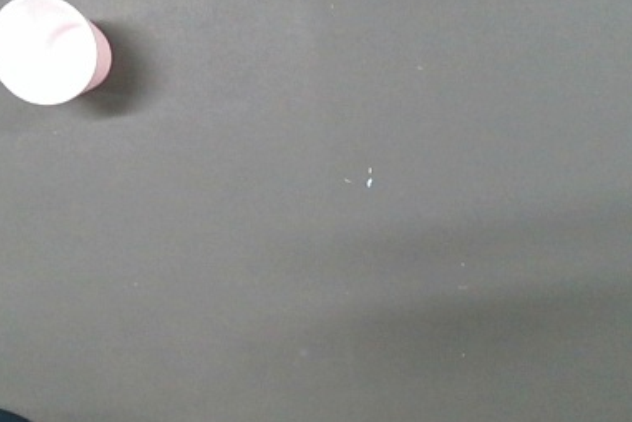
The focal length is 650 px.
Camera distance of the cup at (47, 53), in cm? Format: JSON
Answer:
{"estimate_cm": 45.6}
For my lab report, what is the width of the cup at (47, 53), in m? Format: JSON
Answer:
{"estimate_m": 0.078}
